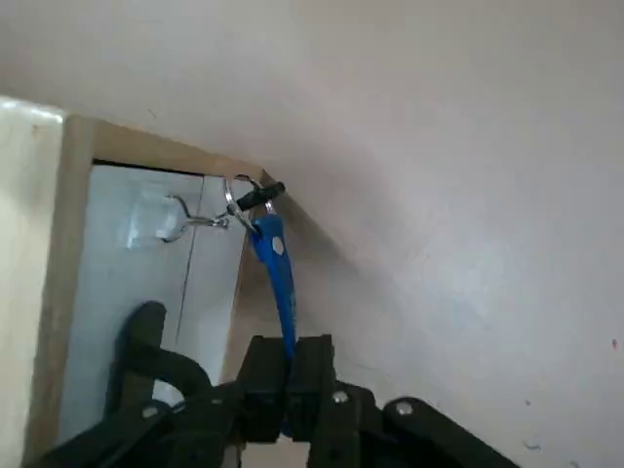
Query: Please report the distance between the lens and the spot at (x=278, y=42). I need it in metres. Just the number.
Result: 0.287
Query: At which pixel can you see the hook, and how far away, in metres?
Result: (x=202, y=221), 0.177 m
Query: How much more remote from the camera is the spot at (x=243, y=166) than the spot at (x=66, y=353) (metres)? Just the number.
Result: 0.129
